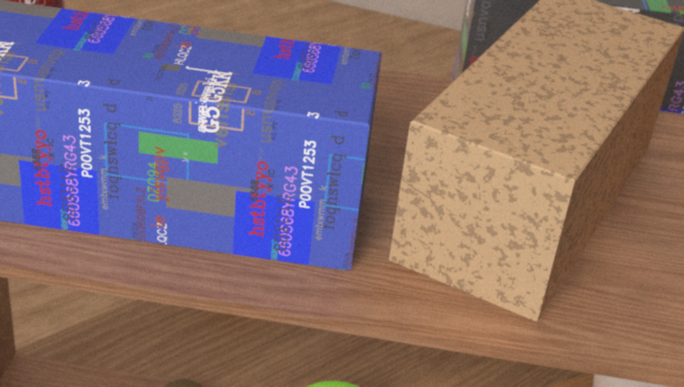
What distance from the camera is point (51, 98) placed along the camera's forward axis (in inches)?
17.39

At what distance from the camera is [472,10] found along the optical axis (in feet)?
2.488

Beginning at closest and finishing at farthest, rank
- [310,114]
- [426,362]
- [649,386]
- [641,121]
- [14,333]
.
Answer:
[310,114], [641,121], [649,386], [426,362], [14,333]

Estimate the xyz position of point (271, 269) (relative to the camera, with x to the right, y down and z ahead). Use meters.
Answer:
(-0.031, 0.033, 0.472)

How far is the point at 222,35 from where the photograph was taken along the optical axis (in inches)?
19.03

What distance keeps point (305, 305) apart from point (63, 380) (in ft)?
1.295

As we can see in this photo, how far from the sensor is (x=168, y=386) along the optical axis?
74.6 centimetres

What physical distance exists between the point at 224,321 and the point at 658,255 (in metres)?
0.442

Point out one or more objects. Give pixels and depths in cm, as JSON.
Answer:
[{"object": "box", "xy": [531, 151], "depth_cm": 43.2}]

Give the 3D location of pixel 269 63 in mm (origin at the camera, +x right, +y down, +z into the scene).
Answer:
(-31, -56, 466)

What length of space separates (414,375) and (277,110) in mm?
449

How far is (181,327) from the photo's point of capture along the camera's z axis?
0.859 metres

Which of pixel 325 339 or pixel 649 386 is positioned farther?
pixel 325 339

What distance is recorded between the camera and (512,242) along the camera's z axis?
1.463 ft

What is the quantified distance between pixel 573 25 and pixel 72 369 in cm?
46.4

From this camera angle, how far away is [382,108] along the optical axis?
1.954ft

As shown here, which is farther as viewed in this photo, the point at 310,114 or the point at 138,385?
the point at 138,385

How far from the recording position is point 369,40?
3.011m
